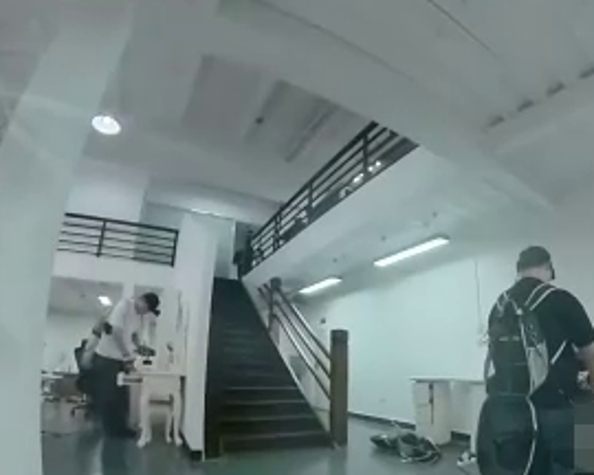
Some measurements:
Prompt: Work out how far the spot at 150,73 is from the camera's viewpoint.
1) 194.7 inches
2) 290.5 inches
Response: 1) 194.7 inches

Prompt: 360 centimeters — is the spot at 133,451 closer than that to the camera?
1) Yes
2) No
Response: 1) Yes

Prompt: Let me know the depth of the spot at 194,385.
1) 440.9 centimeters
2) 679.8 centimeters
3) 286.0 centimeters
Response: 3) 286.0 centimeters

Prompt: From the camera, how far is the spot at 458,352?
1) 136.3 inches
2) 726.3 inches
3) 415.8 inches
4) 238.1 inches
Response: 1) 136.3 inches

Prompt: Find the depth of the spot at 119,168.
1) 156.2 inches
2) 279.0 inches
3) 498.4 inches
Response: 2) 279.0 inches

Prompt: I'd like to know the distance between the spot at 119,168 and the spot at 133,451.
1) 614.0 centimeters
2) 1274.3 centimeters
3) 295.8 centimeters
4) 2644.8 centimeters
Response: 1) 614.0 centimeters

